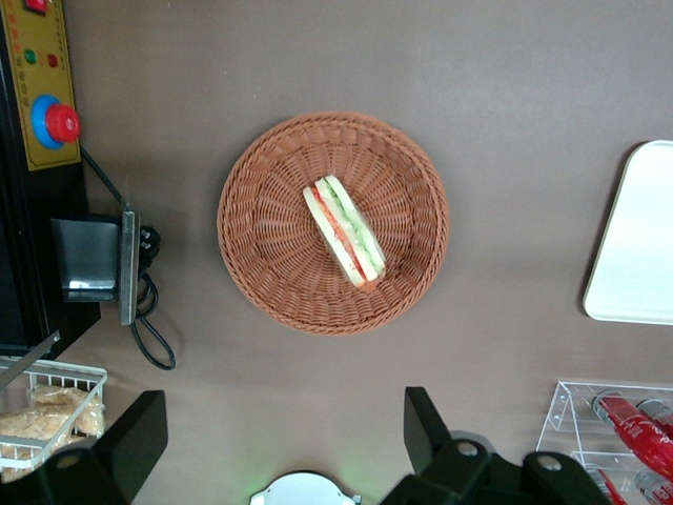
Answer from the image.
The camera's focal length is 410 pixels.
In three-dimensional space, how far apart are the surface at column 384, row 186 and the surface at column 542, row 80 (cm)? About 23.8 cm.
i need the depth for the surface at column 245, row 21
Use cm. About 48.6 cm.
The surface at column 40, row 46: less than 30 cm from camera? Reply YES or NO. NO.
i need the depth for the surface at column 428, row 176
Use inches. About 19.5 in.
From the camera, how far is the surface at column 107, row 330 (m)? About 0.623 m.
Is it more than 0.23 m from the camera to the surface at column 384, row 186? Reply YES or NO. YES.
